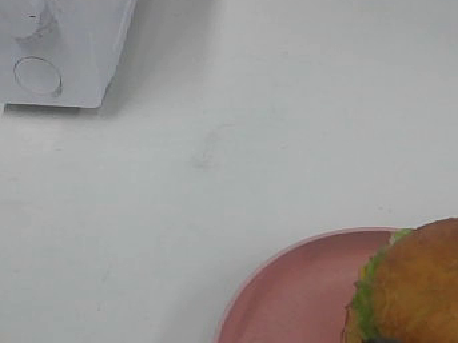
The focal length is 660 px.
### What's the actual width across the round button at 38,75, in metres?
0.036 m.

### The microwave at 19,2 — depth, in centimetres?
44.6 cm.

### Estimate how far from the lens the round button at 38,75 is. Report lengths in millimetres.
513 mm.

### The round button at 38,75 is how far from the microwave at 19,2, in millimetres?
75 mm.

